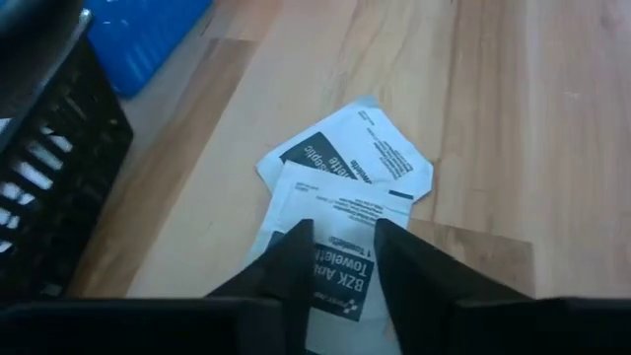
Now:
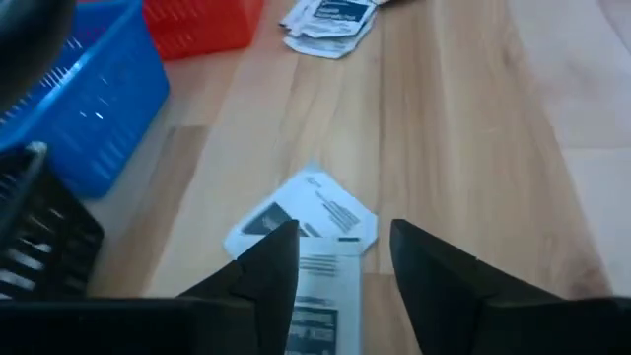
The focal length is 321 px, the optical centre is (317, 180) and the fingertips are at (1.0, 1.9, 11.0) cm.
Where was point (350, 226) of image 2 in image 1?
[401, 173]
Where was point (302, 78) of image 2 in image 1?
[366, 4]
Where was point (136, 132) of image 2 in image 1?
[174, 35]
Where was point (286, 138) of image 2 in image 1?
[342, 68]
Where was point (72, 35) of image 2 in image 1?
out of view
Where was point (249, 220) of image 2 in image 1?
[290, 147]
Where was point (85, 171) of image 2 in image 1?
[121, 64]
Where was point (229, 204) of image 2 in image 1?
[268, 127]
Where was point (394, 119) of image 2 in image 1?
[467, 68]
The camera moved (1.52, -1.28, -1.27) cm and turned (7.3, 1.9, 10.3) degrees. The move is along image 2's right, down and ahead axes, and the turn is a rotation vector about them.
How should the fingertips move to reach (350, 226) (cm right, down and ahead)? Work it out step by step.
Match in image 1: (401, 173)
Lens distortion: small
Corrected for the turn = (401, 173) rotated by (-7.3, -1.9, -10.3) degrees = (391, 200)
Shift in x = 391 - 350 = 41 px
Pixels from centre = 391 - 317 = 74 px
Depth = (focal length * move right - pixels from centre * move ahead) / shift = (321 * 1.52 - 74 * (-1.27)) / 41 = (487.92 - (-93.98)) / 41 = 581.9 / 41 = 14.2 cm
Right of the camera = (x - centre x) * depth / focal length = (350 - 317) * 14.2 / 321 = 1.5 cm
Down from the camera = (y - centre y) * depth / focal length = (226 - 180) * 14.2 / 321 = 2.0 cm
Offset = (right, down, depth) - fingertips = (1.5, 2.0, 14.2) - (1.0, 1.9, 11.0) = (0.5, 0.1, 3.2) cm
Between the fingers? no
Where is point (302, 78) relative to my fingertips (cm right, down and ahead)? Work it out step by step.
Match in image 1: (366, 4)
Lens distortion: small
Corrected for the turn = (366, 4) rotated by (-7.3, -1.9, -10.3) degrees = (326, 50)
Shift in y = 50 - 78 = -28 px
Pixels from centre = 50 - 180 = -130 px
Depth = (focal length * move down - pixels from centre * move ahead) / shift = (321 * (-1.28) - (-130) * (-1.27)) / (-28) = (-410.88 - 165.1) / (-28) = -575.98 / (-28) = 20.6 cm
Right of the camera = (x - centre x) * depth / focal length = (302 - 317) * 20.6 / 321 = -1.0 cm
Down from the camera = (y - centre y) * depth / focal length = (78 - 180) * 20.6 / 321 = -6.5 cm
Offset = (right, down, depth) - fingertips = (-1.0, -6.5, 20.6) - (1.0, 1.9, 11.0) = (-2.0, -8.4, 9.6) cm
Between the fingers? no
